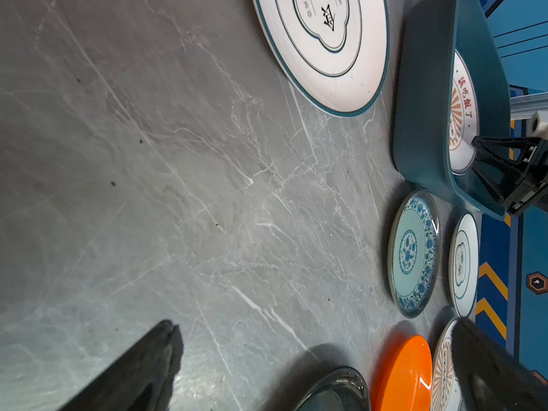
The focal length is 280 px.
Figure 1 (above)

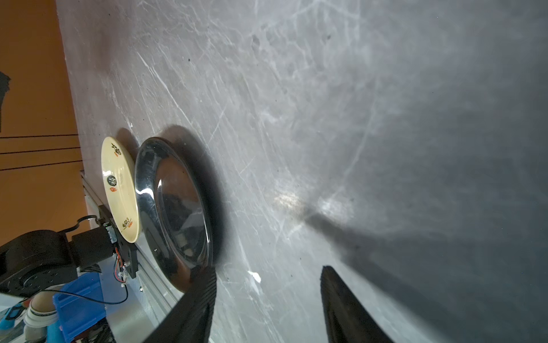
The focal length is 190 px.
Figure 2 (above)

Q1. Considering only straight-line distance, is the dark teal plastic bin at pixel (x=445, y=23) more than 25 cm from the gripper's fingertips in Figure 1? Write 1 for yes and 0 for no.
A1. 1

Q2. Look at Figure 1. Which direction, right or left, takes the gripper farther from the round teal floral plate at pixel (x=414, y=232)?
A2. left

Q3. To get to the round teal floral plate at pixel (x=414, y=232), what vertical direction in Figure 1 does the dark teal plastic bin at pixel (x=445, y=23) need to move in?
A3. down

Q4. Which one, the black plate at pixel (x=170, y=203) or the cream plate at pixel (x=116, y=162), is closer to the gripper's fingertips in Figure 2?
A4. the black plate

